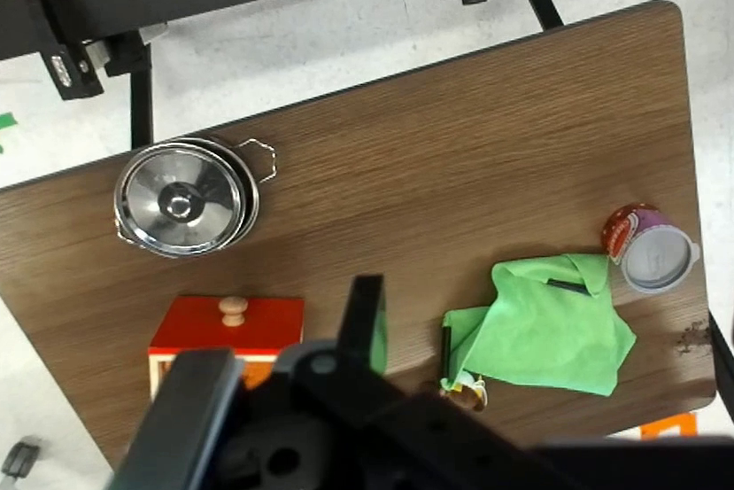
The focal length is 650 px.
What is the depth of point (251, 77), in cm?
115.6
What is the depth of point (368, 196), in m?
0.562
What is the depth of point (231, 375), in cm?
10.7
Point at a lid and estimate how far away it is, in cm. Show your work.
Pixel: (181, 190)
Opposite edges: (116, 198), (245, 198)
Size in the image = 245 - 116 = 129 px
True size ~ 9.5 cm
Distance = focal length * true size / size in the image = 650 * 9.5 / 129 = 47.9 cm
